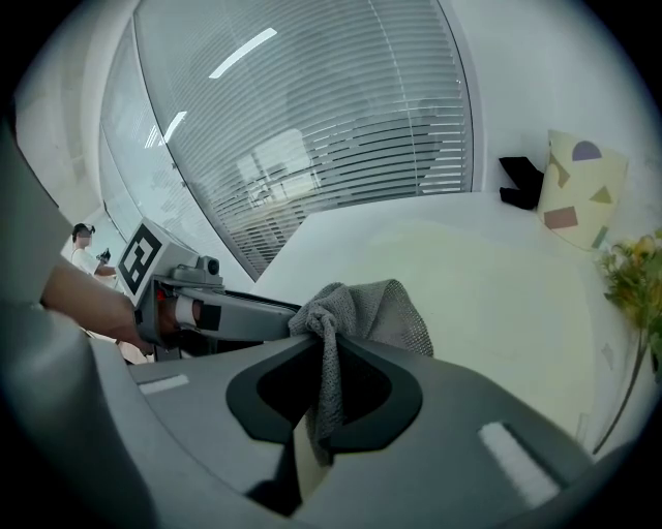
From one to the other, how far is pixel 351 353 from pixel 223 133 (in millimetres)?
709

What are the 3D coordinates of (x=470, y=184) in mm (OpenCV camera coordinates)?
(379, -213, 319)

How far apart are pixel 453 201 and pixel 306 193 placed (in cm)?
43.8

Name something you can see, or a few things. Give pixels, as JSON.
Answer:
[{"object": "cloth", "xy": [372, 309]}]

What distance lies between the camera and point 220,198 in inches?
23.57

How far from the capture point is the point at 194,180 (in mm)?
549

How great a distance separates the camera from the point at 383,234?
11.77 inches

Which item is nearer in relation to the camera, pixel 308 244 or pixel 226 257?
pixel 308 244

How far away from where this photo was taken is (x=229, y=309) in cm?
9.7

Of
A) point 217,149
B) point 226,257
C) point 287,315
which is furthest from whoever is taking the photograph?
point 226,257

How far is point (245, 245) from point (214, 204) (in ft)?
0.87

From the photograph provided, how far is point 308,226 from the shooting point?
1.400 feet

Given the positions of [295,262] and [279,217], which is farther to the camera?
[279,217]

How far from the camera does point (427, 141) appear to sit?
309mm

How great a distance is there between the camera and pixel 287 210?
57.3 centimetres

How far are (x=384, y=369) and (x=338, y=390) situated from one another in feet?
0.15

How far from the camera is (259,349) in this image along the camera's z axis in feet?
0.25

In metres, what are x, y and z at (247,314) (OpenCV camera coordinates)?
(-0.059, 0.037, 0.099)
